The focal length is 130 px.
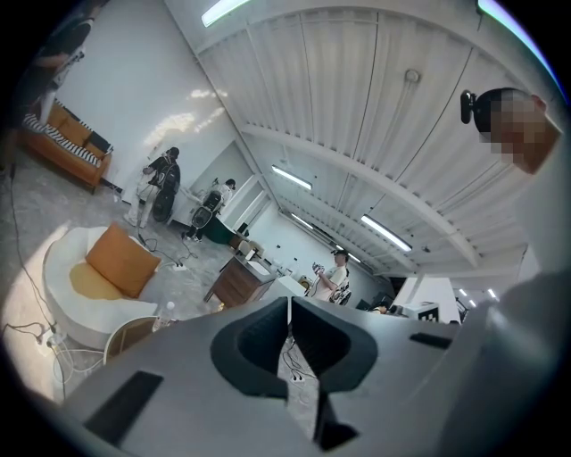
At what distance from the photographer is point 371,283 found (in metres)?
4.650

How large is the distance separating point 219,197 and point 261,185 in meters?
2.638

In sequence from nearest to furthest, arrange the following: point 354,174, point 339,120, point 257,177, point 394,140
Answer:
point 394,140 → point 339,120 → point 354,174 → point 257,177

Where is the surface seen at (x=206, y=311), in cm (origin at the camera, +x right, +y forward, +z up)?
(-101.7, 139.2, -103.3)

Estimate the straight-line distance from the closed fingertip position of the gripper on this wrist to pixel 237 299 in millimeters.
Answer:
1705

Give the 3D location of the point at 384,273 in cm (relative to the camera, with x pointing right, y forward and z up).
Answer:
(361.6, 424.9, -162.4)

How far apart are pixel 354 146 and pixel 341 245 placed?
3.797m

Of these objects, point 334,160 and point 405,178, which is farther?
point 334,160

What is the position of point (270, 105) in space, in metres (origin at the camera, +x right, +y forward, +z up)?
(-0.308, 1.948, 2.284)

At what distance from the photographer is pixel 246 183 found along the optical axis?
4646mm

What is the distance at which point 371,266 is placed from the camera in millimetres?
4670

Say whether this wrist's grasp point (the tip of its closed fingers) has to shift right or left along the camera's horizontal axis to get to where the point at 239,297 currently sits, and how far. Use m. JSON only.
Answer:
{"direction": "left", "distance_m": 0.590}

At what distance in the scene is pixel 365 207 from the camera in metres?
2.813

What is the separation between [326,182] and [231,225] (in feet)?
12.586

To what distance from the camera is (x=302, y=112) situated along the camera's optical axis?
1.771 m

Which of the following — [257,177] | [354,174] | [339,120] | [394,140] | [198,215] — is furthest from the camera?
[257,177]

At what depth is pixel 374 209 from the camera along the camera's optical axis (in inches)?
103.34

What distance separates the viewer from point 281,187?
16.561 feet

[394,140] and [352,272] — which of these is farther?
[352,272]

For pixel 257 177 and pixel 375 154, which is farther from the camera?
pixel 257 177

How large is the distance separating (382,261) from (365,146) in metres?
4.183

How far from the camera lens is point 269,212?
562.3 centimetres

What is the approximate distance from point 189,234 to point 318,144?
3368 millimetres

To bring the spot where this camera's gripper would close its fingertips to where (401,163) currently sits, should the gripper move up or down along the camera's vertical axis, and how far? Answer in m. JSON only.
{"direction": "up", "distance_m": 0.965}

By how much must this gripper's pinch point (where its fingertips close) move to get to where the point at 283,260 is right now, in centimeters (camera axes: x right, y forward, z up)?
(-17.0, 493.3, -109.9)

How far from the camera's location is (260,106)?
6.822 ft

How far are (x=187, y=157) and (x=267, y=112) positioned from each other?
201.5cm
